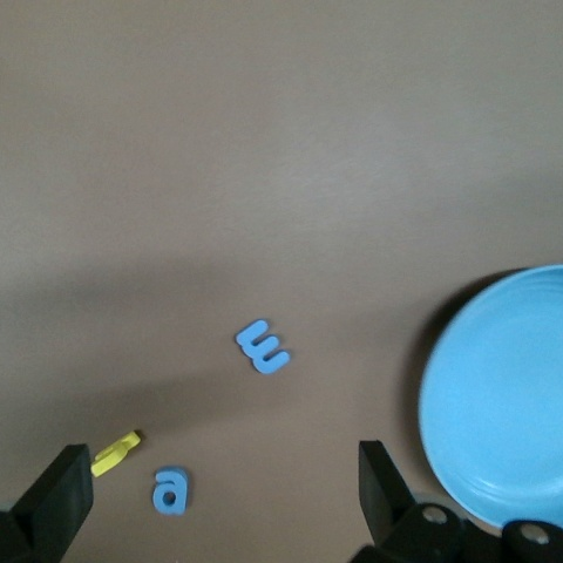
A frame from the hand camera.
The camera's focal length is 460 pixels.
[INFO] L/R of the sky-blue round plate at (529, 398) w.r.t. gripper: right
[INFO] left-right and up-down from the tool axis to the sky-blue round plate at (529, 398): 21.8 centimeters right, then 4.6 centimeters down
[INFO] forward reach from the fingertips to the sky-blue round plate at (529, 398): 16.7 centimeters
